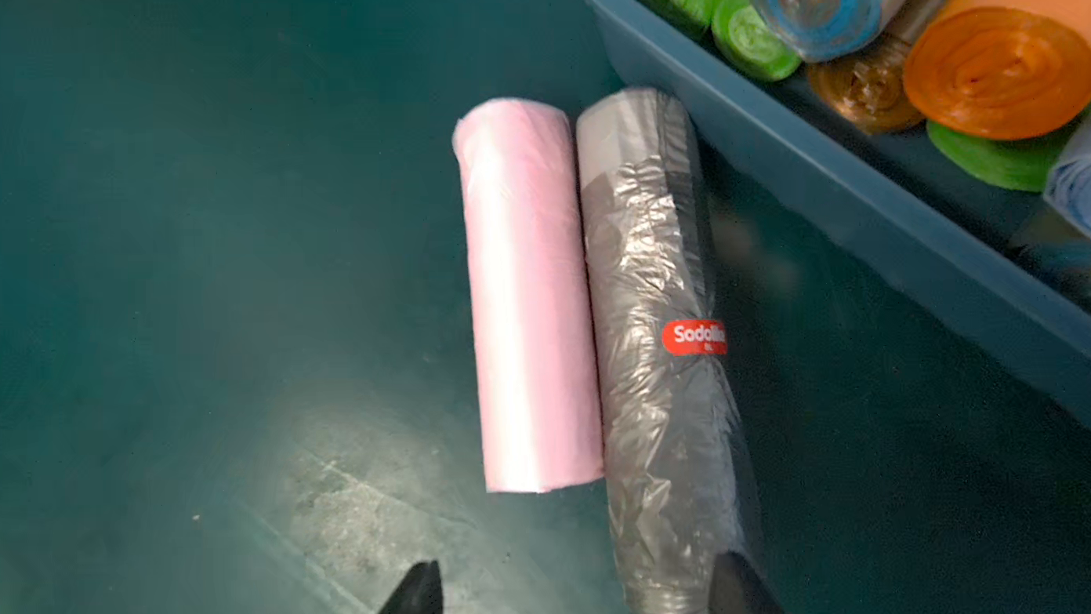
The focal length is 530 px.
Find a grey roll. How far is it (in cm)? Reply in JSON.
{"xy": [665, 356], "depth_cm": 16.3}
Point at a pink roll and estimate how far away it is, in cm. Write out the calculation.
Pixel: (528, 309)
Opposite edges: (509, 99), (547, 491)
Span in the image = sqrt((547 - 509)^2 + (491 - 99)^2) = 394 px
Physical span ≈ 12.8 cm
Distance from the camera = focal length * physical span / span in the image = 530 * 12.8 / 394 = 17.2 cm
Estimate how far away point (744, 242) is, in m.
0.21
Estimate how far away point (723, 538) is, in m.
0.15
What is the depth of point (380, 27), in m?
0.26
